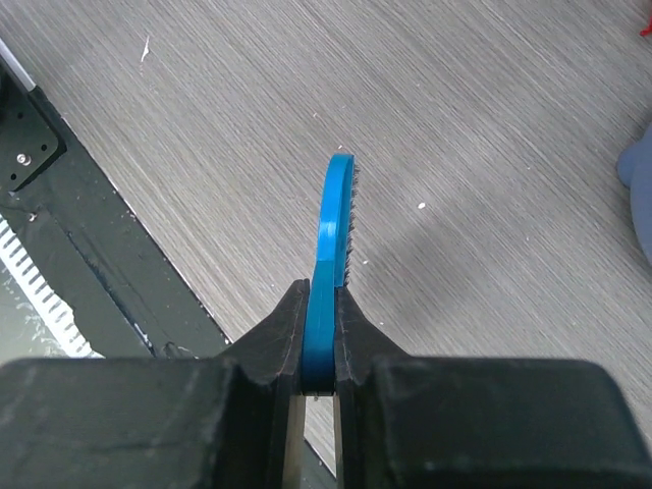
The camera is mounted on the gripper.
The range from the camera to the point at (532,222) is 12 inches.
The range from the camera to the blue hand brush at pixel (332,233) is 6 inches.
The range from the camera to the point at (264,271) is 13 inches.
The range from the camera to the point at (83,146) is 14 inches.
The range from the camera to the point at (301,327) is 4 inches.
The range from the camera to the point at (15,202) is 14 inches.
